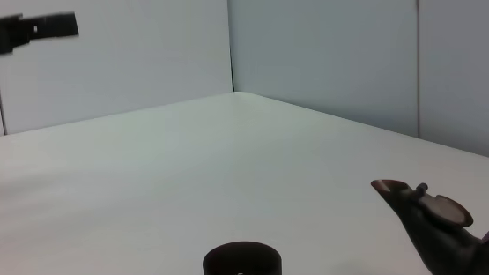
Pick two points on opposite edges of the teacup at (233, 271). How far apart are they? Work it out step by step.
Real size ≈ 5.0 cm
Edge pixels: (203, 271), (281, 271)
Apparent size = 281 - 203 = 78 px
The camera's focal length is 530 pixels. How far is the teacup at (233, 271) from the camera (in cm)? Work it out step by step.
Depth = focal length · real size / apparent size = 530 · 5.0 / 78 = 34.0 cm
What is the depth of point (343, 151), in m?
0.629
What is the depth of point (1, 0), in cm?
76.0
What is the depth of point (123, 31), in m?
0.861
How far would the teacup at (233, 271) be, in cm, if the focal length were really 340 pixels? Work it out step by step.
Depth = focal length · real size / apparent size = 340 · 5.0 / 78 = 21.8 cm
